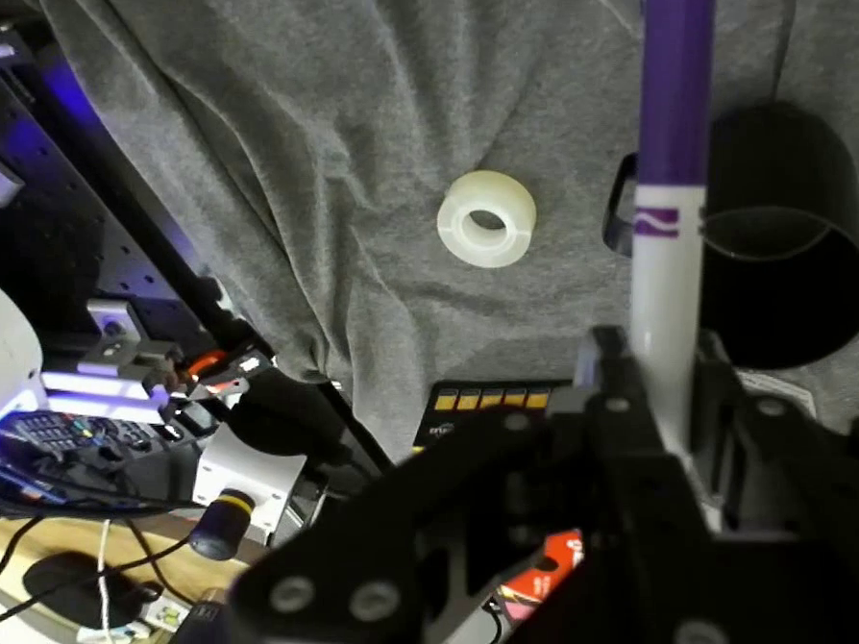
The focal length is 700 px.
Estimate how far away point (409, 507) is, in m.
0.097
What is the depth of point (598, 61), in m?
0.340
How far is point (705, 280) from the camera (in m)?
0.347
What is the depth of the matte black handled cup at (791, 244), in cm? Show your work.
Physical size ≈ 12.0 cm
Edge pixels: (787, 368), (797, 108)
Size in pixels = sqrt((797 - 787)^2 + (368 - 108)^2) = 260 px
Distance = focal length * physical size / size in pixels = 700 * 12.0 / 260 = 32.3 cm
